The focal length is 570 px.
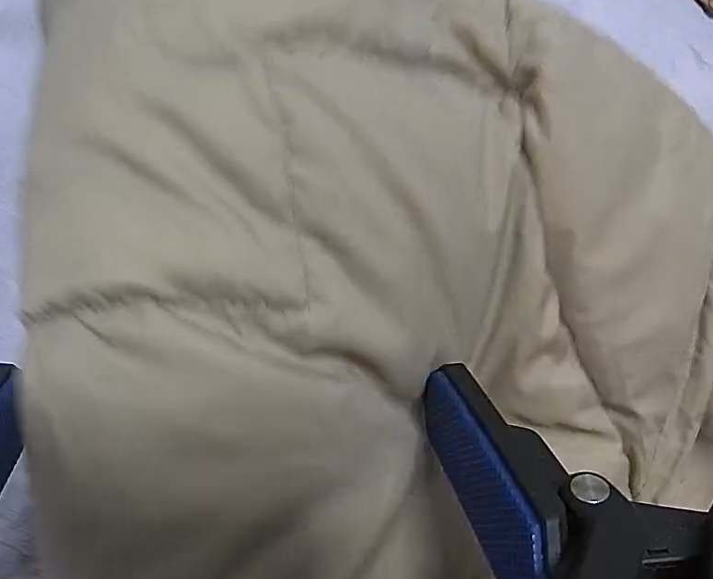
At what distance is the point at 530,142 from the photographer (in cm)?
12.6

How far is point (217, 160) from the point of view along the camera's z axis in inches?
4.11

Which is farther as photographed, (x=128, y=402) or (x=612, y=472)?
(x=612, y=472)

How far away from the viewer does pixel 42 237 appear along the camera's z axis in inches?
4.15

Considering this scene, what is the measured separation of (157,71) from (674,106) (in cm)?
15.2

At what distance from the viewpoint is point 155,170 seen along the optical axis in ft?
0.340

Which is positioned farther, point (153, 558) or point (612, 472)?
point (612, 472)

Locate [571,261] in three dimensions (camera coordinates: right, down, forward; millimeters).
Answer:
(50, -5, 125)

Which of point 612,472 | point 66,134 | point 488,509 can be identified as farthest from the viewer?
point 612,472

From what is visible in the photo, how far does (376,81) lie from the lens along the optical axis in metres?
0.115

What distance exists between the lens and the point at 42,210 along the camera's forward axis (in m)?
0.108

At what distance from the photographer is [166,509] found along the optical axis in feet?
0.305

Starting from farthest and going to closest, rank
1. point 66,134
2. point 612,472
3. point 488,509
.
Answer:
point 612,472 → point 66,134 → point 488,509

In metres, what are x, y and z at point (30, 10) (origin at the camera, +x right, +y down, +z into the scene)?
(-0.131, -0.114, 0.187)

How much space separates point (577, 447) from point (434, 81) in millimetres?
90

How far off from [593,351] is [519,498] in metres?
0.059

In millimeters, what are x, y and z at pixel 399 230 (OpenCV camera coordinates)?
(8, -11, 111)

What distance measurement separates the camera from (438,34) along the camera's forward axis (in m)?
0.121

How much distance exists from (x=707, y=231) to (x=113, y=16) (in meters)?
0.177

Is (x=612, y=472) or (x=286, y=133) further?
(x=612, y=472)

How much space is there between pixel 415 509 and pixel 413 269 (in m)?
0.048

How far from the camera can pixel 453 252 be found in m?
0.116

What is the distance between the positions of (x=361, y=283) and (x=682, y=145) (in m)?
0.117
